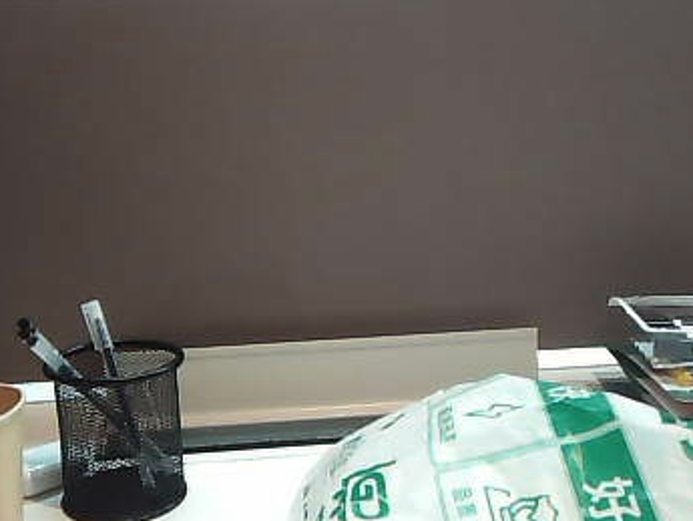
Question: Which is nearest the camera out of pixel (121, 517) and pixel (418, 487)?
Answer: pixel (418, 487)

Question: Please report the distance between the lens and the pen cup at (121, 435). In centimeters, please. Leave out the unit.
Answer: 57.0

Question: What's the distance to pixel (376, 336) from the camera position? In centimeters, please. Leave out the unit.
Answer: 80.7

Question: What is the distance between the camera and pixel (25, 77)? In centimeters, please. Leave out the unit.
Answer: 71.6

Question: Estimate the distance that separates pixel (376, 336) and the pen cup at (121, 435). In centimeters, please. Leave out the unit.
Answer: 29.5

